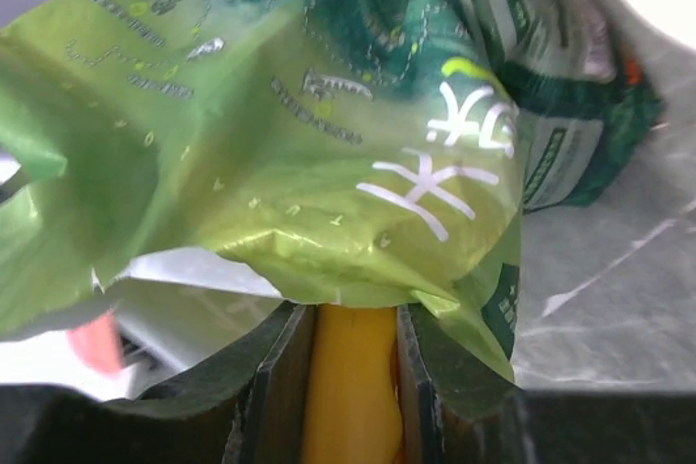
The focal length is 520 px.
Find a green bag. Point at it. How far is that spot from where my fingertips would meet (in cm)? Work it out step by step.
Where the fingertips would meet: at (357, 297), depth ≈ 14.9 cm
Green bag: at (268, 96), depth ≈ 14.7 cm
Ahead = object depth - fingertip depth = 14.7 - 14.9 = -0.2 cm
Right of the fingertips ≈ -2.5 cm
Down from the fingertips ≈ -5.8 cm
Distance = √(ahead² + right² + down²) = √((-0.2)² + (-2.5)² + (-5.8)²) = 6.3 cm
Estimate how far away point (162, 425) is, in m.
0.04
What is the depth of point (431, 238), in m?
0.12
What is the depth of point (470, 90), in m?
0.15
